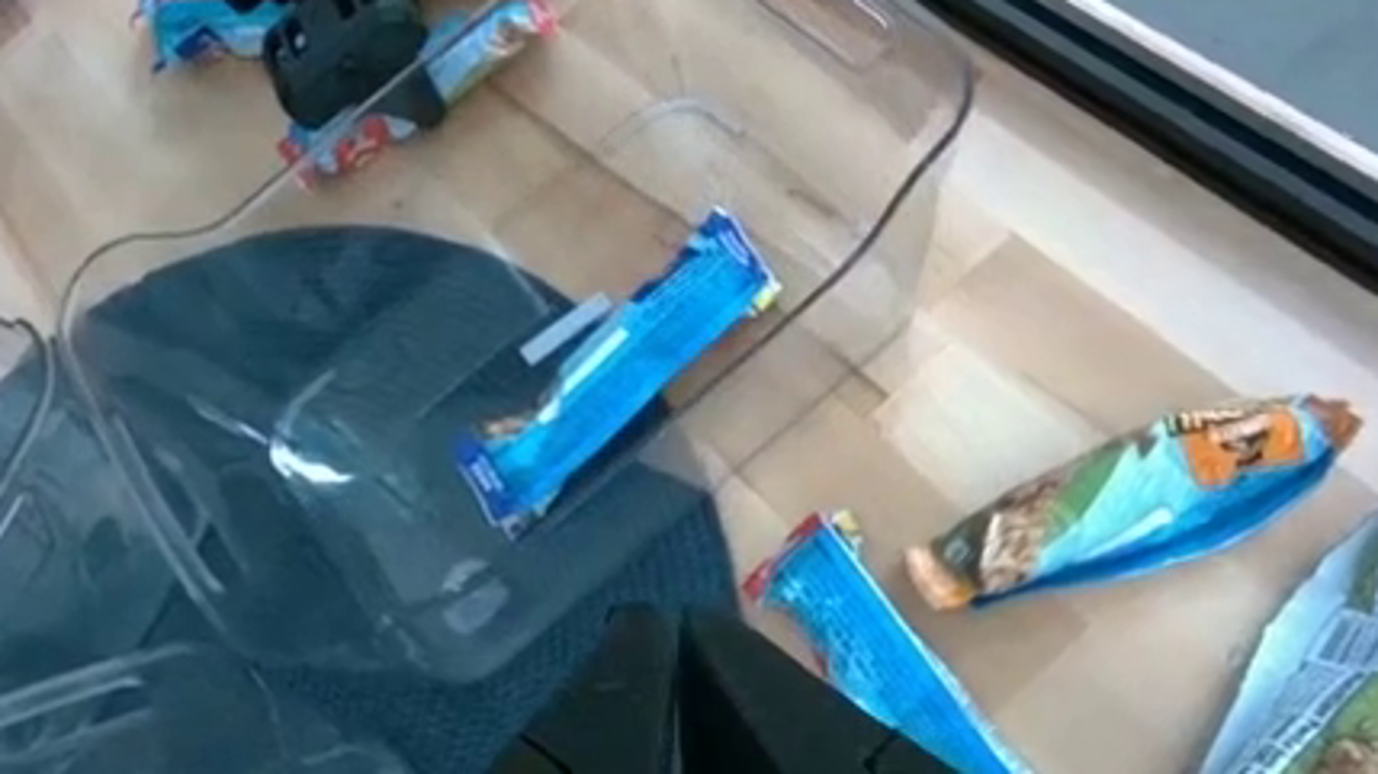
Before I pick it up, is the wrapper seen at [1180, 486] wider than 0.99 in? yes
Give an estimate of the overall length of the wrapper seen at [1180, 486]. No need to be exact. around 5 in
